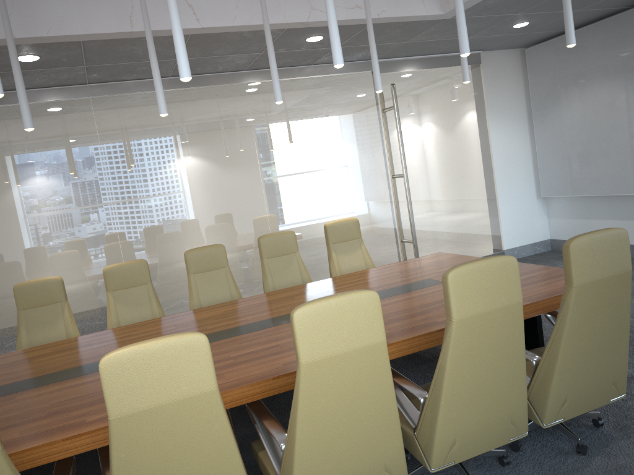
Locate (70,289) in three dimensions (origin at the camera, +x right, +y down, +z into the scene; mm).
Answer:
(-3093, 656, 6883)

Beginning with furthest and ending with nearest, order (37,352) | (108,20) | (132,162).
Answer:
(132,162)
(108,20)
(37,352)

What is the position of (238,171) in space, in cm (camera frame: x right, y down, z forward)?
(-108, -91, 757)

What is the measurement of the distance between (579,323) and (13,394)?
3.43m

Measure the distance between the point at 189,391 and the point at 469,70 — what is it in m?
8.00

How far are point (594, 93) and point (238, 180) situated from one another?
531 cm

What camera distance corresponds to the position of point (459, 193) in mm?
8920

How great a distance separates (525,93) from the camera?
30.5 ft

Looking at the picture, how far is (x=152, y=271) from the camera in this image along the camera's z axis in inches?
285

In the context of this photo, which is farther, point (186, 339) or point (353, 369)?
point (353, 369)

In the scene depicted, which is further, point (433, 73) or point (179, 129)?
point (433, 73)

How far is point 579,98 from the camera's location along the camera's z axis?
825 centimetres

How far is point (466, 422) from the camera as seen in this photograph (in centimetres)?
295

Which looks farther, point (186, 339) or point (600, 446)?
point (600, 446)

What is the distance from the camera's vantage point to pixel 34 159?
21.9 feet

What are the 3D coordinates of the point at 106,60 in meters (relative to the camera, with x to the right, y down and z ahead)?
(-2.25, -1.89, 5.87)

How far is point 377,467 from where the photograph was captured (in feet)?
9.16

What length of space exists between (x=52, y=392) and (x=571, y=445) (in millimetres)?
3286

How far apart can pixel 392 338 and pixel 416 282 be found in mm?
1489

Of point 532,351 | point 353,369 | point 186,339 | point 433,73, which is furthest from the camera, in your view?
point 433,73

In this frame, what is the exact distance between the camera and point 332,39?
3553 millimetres

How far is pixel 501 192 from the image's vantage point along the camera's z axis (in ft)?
30.3

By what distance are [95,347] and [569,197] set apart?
775 cm
